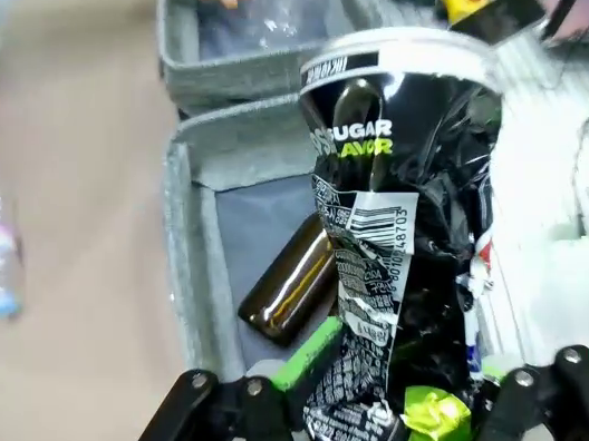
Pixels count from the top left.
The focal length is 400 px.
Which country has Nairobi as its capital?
Kenya
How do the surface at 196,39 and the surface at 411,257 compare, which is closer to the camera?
The surface at 411,257, by the look of it.
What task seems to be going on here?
The gripper seems to be sorting used containers into bins.
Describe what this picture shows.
A gripper holds a crumpled black container with a barcode over a grey fabric bin that has a brown bottle inside, with another grey bin behind it.
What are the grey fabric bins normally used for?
They are normally used for storing and organizing items.
